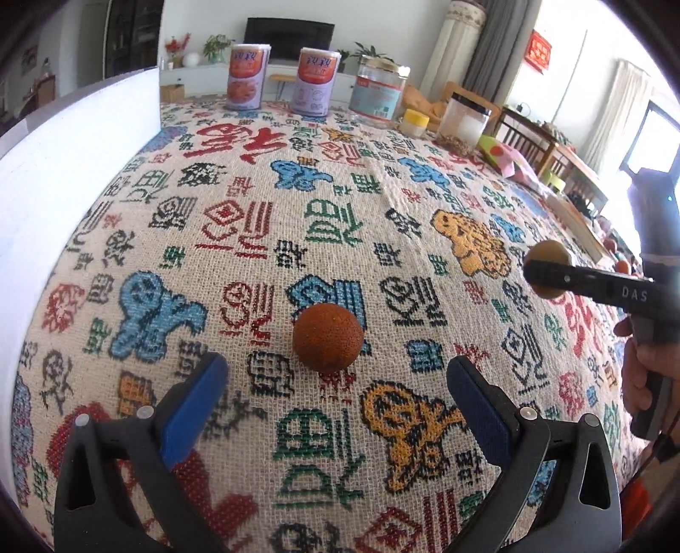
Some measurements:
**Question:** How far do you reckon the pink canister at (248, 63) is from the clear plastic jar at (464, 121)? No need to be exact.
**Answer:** That's roughly 0.39 m.

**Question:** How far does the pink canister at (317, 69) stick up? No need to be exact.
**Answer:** I'd say 0.11 m.

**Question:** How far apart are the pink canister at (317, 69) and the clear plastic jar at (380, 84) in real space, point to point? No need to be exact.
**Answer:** 0.11 m

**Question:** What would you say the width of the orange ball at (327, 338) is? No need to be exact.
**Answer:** 0.03 m or so.

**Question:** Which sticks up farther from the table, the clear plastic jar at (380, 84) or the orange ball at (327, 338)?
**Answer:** The clear plastic jar is taller.

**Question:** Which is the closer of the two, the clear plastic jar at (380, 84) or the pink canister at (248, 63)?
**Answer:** Going with the pink canister.

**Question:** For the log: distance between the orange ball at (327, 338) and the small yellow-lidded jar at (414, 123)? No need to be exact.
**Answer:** 0.44 m or so.

